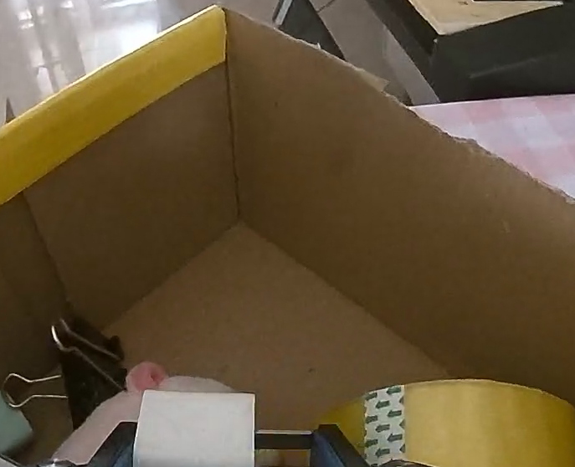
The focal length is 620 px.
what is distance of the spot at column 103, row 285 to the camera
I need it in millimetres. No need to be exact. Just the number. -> 249
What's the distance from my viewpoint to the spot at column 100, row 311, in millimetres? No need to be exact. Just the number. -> 257
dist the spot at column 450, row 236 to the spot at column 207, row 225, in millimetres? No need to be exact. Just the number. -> 123
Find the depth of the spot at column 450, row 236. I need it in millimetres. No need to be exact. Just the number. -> 198
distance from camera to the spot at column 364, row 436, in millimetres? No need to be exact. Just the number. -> 160
